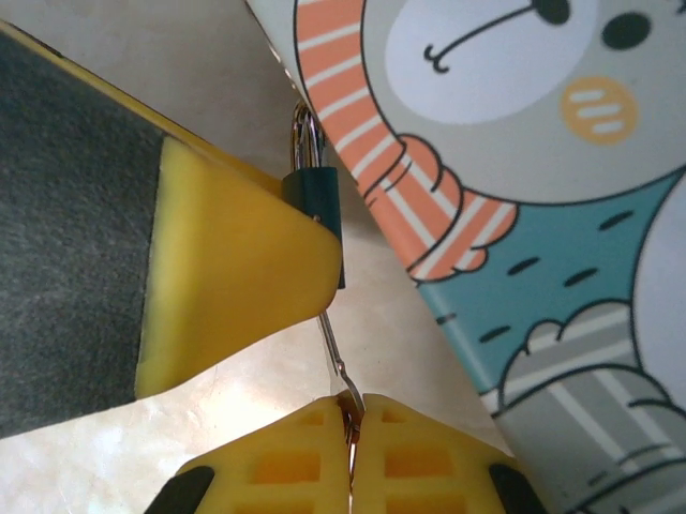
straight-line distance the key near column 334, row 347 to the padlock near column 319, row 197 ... 52 millimeters
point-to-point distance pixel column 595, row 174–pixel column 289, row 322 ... 54 millimeters
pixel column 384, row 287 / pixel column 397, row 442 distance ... 57 millimeters
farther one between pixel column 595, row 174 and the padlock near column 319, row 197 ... the padlock near column 319, row 197
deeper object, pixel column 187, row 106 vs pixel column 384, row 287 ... pixel column 187, row 106
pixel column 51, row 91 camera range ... 45 millimeters
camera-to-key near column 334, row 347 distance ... 123 millimeters
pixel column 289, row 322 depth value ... 78 millimeters
